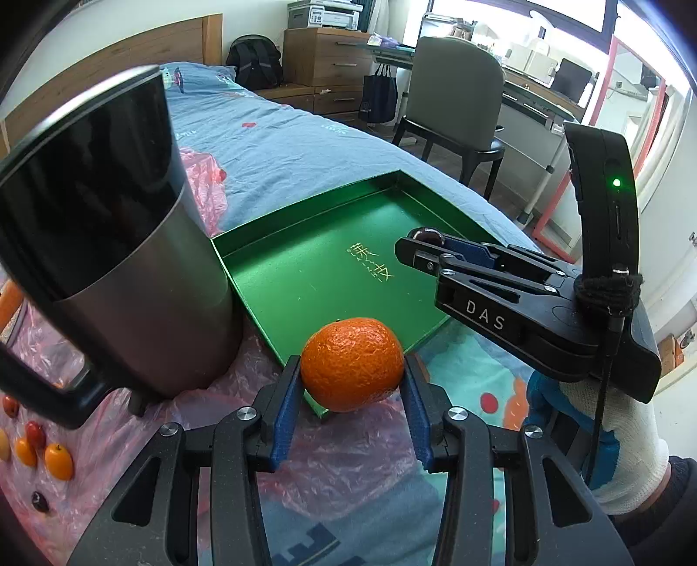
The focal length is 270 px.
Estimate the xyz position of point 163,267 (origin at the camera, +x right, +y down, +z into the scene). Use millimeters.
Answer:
(-100, -14, 118)

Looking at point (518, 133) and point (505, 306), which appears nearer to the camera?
point (505, 306)

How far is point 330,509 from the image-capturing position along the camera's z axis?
0.502 feet

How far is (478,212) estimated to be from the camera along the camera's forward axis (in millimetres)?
387

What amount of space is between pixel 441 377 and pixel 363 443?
0.096 metres

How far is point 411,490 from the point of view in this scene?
166 mm

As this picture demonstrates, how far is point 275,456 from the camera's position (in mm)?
67

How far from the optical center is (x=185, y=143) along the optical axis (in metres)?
0.493

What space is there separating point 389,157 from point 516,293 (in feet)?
1.529

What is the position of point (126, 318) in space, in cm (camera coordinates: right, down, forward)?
(-12.3, 1.4, 11.0)

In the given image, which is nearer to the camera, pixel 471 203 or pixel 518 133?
pixel 471 203

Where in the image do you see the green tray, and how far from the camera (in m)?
[304,278], 0.285 m

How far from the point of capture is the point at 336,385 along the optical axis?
0.094 m

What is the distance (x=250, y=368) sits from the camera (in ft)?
0.712

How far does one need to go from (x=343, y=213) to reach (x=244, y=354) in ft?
0.739

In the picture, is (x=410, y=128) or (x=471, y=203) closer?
(x=471, y=203)

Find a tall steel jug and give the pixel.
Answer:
(117,261)

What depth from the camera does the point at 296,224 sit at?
0.332 m

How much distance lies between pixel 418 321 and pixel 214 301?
194mm
